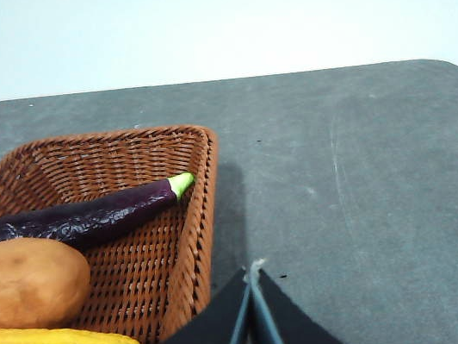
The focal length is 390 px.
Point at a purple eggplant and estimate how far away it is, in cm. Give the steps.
Position in the image: (85, 224)
Endpoints: (81, 202), (91, 245)
Apparent size = sqrt((91 - 81)^2 + (245 - 202)^2) = 44 px
True size ≈ 3.6 cm
Depth = focal length * true size / apparent size = 390 * 3.6 / 44 = 31.9 cm
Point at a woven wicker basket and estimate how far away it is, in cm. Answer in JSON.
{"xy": [151, 273], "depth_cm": 29.2}
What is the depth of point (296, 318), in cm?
9.3
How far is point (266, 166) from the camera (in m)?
0.434
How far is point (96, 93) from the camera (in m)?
0.693
